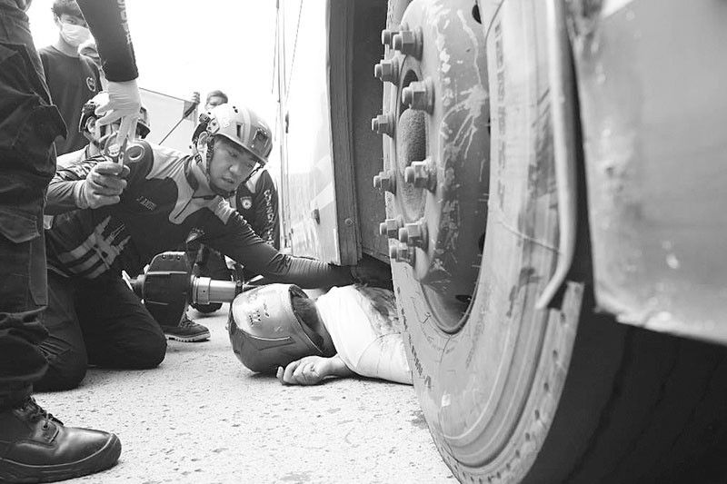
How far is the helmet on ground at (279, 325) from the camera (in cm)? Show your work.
Edge pixels: (227, 329), (313, 301)
Real size ≈ 29.1 cm
Apparent size = √((313 − 227)² + (329 − 301)²) = 90 px
Focal length ≈ 640 px
Distance from the camera = focal length × real size / apparent size = 640 × 29.1 / 90 = 206.9 cm
